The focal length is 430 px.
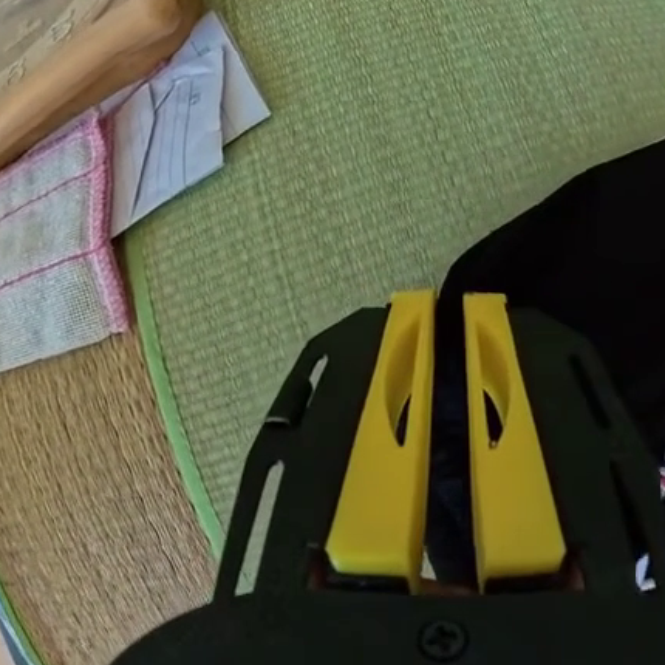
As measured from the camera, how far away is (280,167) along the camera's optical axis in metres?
0.299

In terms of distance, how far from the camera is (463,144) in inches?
10.74

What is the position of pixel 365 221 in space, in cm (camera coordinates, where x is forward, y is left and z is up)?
(28.6, -2.1, 7.4)

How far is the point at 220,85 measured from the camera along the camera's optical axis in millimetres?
300

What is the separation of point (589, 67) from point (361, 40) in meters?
0.178

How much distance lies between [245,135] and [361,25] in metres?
0.123

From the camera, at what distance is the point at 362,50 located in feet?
0.945

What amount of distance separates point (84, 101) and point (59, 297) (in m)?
0.155

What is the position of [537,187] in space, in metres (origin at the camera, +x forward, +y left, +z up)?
(0.262, -0.136, 0.099)

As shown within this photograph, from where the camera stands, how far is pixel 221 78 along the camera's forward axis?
300 millimetres

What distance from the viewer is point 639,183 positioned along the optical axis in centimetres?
24.8

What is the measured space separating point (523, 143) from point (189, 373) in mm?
286

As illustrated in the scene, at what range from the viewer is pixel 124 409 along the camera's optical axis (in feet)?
1.068

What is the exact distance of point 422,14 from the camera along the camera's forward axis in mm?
279

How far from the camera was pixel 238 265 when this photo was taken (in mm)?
304

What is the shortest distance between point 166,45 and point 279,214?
17.5 centimetres

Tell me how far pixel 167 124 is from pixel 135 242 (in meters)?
0.092

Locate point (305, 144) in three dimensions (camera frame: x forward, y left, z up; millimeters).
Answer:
(295, 24, 131)
